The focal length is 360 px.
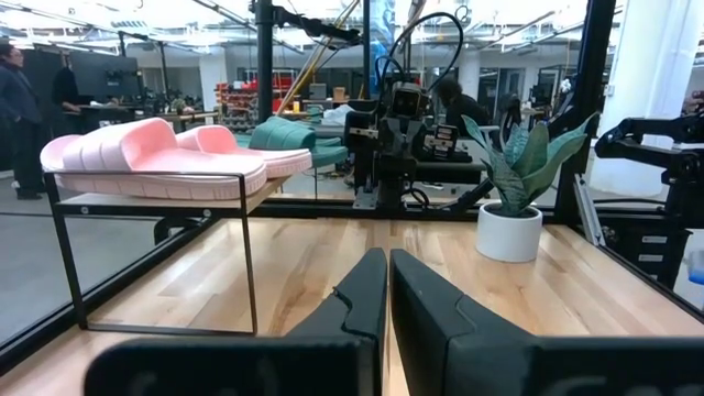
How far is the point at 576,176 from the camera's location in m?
0.678

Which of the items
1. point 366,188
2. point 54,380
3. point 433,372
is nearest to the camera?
point 433,372

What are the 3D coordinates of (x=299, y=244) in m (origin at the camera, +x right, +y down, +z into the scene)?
(-0.081, 0.063, 0.519)

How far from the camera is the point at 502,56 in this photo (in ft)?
12.284

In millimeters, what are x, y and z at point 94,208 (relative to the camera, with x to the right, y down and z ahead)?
(-256, 7, 346)

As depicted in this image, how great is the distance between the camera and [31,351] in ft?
1.088

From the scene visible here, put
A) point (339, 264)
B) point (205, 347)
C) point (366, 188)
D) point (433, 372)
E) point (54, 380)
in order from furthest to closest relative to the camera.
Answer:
point (366, 188) > point (339, 264) > point (54, 380) > point (433, 372) > point (205, 347)

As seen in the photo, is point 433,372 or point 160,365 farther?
point 433,372

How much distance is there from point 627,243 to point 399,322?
0.773 meters

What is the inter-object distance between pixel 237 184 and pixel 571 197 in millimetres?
626

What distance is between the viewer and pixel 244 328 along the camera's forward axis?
0.357m

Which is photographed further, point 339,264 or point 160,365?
point 339,264

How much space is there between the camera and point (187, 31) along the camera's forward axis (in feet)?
12.817

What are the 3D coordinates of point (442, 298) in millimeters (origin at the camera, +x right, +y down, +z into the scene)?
(18, 20, 72)

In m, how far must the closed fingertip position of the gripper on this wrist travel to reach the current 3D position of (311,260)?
0.379

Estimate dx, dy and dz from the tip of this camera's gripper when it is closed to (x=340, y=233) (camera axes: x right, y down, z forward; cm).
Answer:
(-3.3, 3.1, 44.4)

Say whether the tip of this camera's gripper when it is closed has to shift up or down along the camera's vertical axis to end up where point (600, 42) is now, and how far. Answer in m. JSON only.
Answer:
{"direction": "up", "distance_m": 0.296}

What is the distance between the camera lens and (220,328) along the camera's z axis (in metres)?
0.357

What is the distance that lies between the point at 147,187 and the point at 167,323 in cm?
14.1

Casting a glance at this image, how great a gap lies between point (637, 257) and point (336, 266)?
60.6 cm

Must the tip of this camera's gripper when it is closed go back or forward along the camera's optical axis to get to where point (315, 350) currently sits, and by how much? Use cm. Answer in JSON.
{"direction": "back", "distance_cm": 7.4}

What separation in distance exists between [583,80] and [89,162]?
29.63 inches

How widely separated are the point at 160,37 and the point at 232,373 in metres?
4.817

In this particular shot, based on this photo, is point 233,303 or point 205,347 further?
point 233,303

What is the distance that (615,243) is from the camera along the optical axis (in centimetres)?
67.4

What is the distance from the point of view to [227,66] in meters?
4.007

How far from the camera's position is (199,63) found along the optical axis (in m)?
4.007
